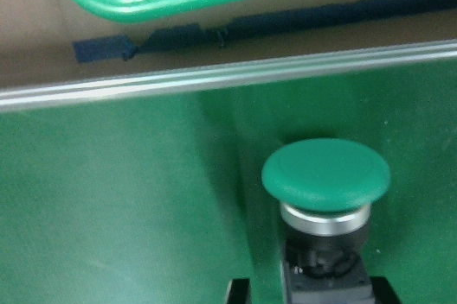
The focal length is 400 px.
- Please check if the green button's width goes beyond 0.02 m. (yes/no)
- yes
- Find the depth of the green button. Answer in meters.
- 0.126 m
